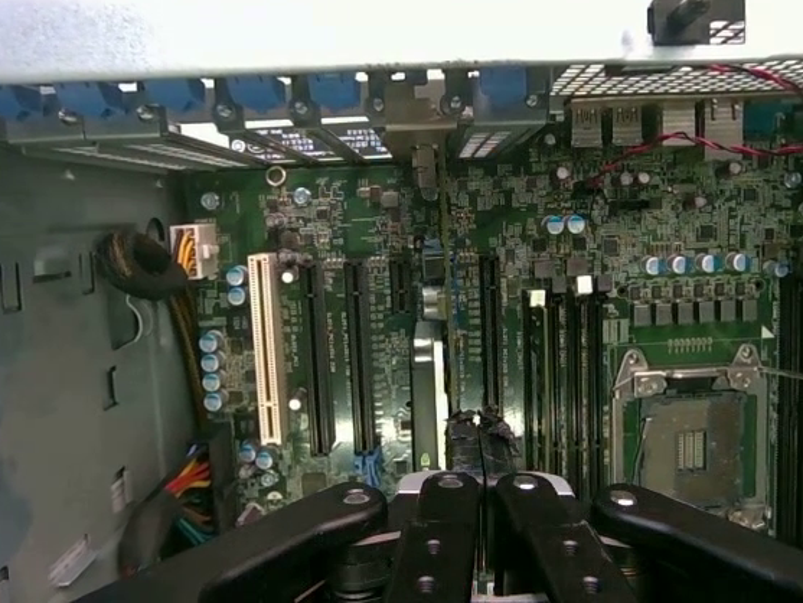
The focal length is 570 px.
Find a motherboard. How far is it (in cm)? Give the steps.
Pixel: (568, 299)
Endpoints: (199, 320), (782, 326)
Size in pixels = sqrt((782 - 199)**2 + (326 - 320)**2) = 583 px
Physical size ~ 27.5 cm
Distance from the camera = focal length * physical size / size in pixels = 570 * 27.5 / 583 = 26.9 cm
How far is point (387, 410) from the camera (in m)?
0.27
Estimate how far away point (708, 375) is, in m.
0.27
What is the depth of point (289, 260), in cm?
25.4
